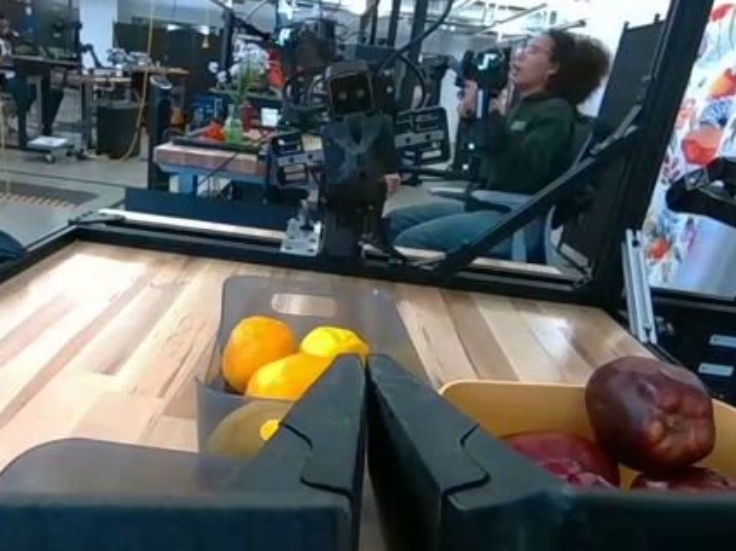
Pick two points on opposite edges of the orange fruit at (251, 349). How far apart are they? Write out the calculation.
Physical size ≈ 6.0 cm
Edge pixels: (223, 372), (283, 324)
Apparent size = √((283 − 223)² + (372 − 324)²) = 77 px
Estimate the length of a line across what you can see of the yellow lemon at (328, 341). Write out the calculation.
Physical size ≈ 5.5 cm
Edge pixels: (305, 337), (370, 349)
Apparent size = √((370 − 305)² + (349 − 337)²) = 66 px
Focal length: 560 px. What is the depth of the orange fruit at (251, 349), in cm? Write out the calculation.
Depth = focal length × physical size / apparent size = 560 × 6.0 / 77 = 43.6 cm
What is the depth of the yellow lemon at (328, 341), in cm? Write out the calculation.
Depth = focal length × physical size / apparent size = 560 × 5.5 / 66 = 46.7 cm
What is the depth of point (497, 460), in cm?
6.6
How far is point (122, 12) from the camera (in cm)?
483.3
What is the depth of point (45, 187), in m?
4.517
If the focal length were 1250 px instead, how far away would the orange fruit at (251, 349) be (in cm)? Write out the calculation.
Depth = focal length × physical size / apparent size = 1250 × 6.0 / 77 = 97.4 cm
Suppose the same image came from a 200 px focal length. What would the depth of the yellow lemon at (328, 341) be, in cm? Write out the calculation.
Depth = focal length × physical size / apparent size = 200 × 5.5 / 66 = 16.7 cm
